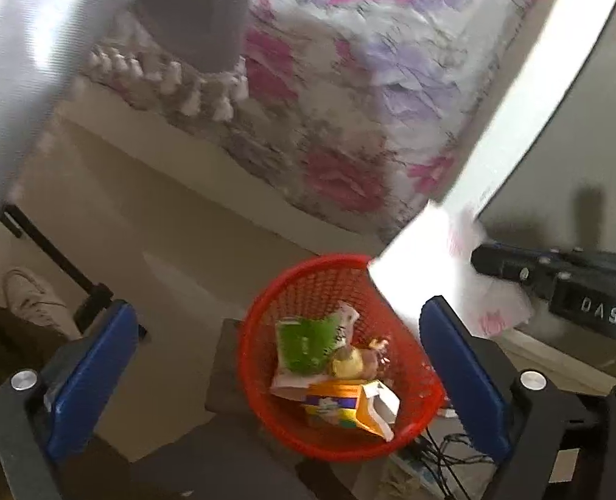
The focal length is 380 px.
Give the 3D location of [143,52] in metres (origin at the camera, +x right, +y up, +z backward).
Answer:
(-0.141, 0.168, -0.269)

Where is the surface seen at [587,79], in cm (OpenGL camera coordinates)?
(30.5, 16.6, -28.7)

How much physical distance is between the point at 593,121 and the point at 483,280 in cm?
29.0

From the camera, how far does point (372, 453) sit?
1.000 ft

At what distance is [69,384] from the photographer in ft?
0.22

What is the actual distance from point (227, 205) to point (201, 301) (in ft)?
0.78

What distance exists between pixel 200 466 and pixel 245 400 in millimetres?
181

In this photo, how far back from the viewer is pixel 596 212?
0.41m

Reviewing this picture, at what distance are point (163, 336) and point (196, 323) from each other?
77 mm

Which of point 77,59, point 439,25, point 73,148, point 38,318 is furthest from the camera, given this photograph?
point 73,148

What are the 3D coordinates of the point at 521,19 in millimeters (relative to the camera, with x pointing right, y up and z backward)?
(174, 172, -218)

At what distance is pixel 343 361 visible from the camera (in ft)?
1.33

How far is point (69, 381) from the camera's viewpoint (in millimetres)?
68

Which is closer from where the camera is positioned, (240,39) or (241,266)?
(240,39)

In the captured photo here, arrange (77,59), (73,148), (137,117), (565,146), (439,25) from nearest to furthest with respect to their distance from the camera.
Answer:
1. (77,59)
2. (439,25)
3. (565,146)
4. (137,117)
5. (73,148)

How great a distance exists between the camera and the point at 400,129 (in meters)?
0.34

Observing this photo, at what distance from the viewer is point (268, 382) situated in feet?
1.45

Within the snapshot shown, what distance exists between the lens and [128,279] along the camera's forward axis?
30.38 inches

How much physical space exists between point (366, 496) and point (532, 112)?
65.5 cm

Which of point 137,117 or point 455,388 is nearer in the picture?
point 455,388

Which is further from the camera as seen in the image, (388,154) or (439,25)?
(388,154)

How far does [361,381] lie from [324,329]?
2.94 inches

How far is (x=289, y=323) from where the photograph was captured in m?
0.43
